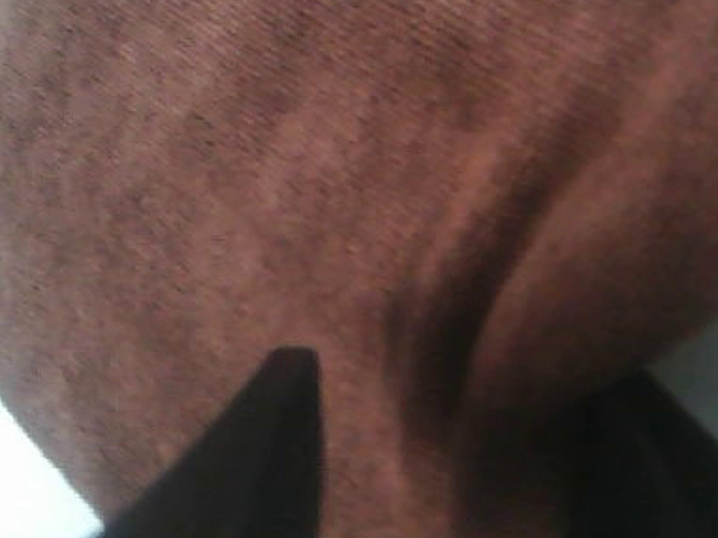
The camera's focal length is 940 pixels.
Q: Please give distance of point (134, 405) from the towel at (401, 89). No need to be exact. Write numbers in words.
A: Eight centimetres
